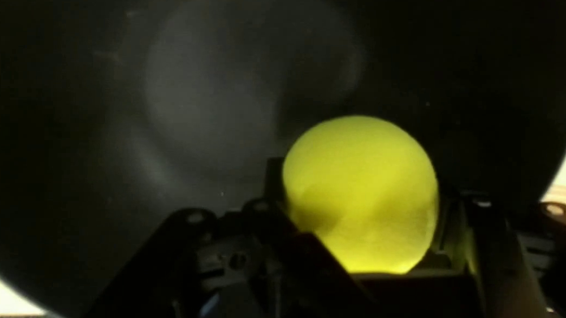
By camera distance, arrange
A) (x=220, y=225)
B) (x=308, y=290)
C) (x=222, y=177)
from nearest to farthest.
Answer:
(x=308, y=290), (x=220, y=225), (x=222, y=177)

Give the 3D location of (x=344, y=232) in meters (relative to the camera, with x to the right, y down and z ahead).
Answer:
(0.020, 0.024, 0.129)

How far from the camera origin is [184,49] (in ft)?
0.52

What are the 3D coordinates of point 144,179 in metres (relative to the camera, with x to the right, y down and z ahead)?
(-0.062, 0.009, 0.179)

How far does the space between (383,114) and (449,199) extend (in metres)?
0.06

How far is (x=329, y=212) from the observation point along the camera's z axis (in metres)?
0.13

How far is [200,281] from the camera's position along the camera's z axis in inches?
4.19

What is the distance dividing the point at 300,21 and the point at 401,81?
48 mm

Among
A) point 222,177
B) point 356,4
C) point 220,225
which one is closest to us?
point 220,225

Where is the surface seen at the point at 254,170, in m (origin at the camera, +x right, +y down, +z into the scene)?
(-0.013, 0.005, 0.190)

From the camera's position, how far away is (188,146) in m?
0.18

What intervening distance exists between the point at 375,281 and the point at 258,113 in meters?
0.10

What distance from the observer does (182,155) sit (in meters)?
0.18

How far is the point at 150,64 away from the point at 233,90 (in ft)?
0.11

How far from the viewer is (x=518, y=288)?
79 mm

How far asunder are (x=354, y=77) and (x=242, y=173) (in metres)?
0.07

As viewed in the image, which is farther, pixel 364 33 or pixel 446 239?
pixel 364 33

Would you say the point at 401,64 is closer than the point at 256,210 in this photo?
No

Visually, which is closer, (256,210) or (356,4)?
(256,210)

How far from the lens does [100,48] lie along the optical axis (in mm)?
152

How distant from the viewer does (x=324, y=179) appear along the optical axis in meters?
0.13

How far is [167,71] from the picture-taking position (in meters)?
0.16
